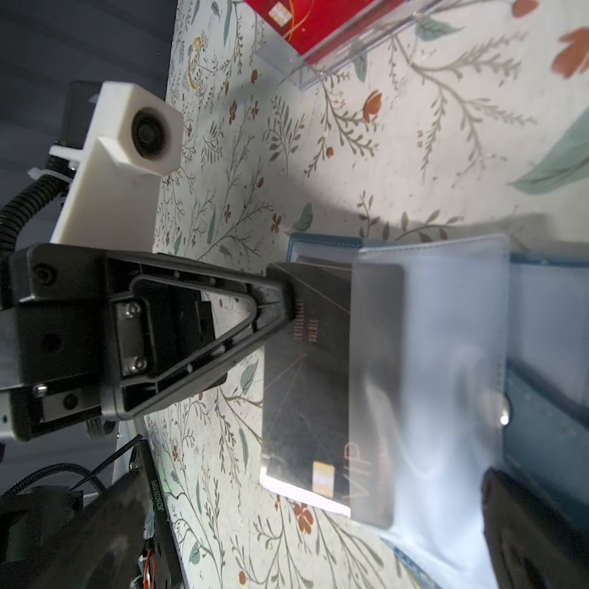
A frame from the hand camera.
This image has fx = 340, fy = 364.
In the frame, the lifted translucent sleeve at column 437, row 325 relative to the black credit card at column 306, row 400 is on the right.
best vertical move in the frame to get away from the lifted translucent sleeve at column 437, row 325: down
